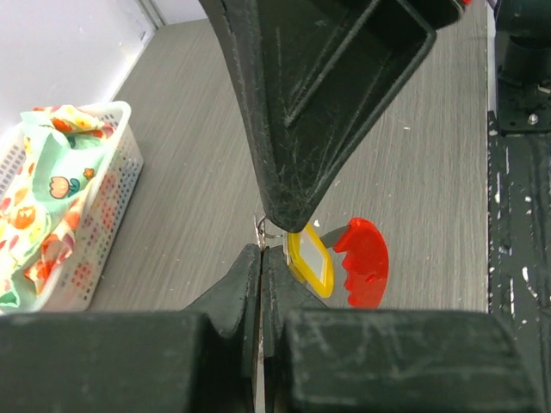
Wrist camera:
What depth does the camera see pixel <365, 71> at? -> About 126mm.
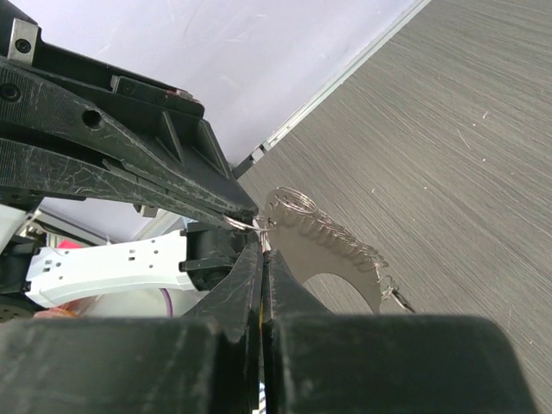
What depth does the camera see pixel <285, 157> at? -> About 649mm.
